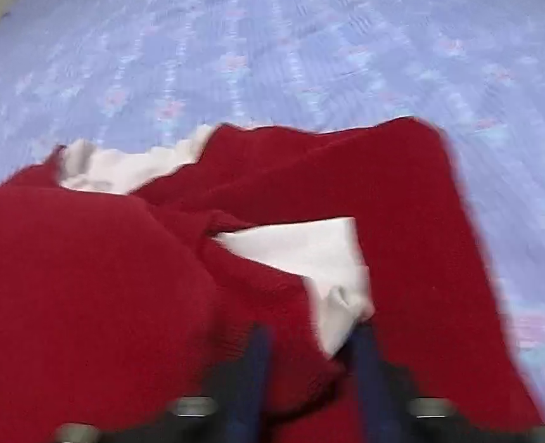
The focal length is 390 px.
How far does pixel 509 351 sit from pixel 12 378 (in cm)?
17.5

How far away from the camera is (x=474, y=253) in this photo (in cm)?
13.9

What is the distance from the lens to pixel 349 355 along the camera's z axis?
4.51 inches

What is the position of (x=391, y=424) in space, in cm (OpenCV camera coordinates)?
(2.4, 4.2, 7.1)

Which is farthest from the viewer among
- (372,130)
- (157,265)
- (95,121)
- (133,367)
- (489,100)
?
(95,121)

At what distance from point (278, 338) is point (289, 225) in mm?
51

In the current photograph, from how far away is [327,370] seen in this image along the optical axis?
0.109 m

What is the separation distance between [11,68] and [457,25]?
583 mm

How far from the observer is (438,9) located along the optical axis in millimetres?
385

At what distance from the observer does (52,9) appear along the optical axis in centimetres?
78.1

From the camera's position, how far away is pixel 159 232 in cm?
14.2

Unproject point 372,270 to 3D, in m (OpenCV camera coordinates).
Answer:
(0.037, 0.018, 0.140)

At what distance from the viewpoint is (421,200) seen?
0.504ft

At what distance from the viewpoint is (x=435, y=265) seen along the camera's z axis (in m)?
0.137

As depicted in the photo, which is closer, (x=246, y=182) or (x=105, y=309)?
(x=105, y=309)

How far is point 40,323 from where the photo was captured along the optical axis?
0.386 ft

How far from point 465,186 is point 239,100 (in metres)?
0.159

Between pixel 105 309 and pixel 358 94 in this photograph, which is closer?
pixel 105 309

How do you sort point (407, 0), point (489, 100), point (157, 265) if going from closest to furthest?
1. point (157, 265)
2. point (489, 100)
3. point (407, 0)

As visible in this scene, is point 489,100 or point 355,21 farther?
point 355,21

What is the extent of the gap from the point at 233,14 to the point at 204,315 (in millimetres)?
387

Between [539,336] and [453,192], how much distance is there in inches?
2.88

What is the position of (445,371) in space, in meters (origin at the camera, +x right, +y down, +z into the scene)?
(0.056, 0.050, 0.113)
